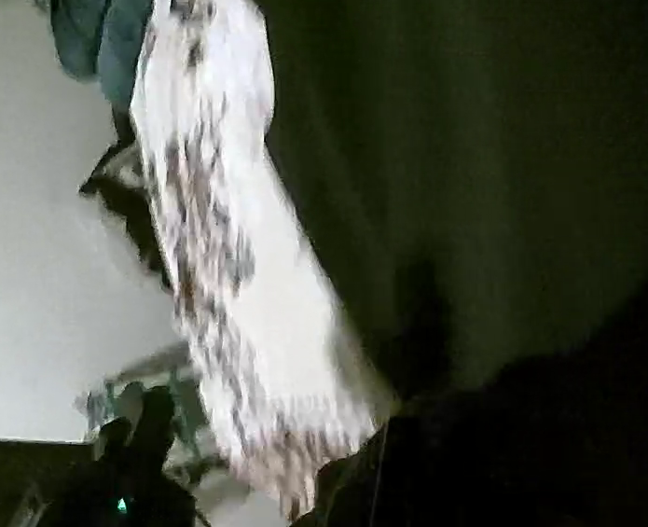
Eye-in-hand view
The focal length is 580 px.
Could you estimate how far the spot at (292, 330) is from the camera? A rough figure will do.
18 inches
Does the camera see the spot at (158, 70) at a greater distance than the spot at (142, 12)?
No
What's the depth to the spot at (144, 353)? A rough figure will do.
78 inches
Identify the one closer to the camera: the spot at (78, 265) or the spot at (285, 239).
The spot at (285, 239)
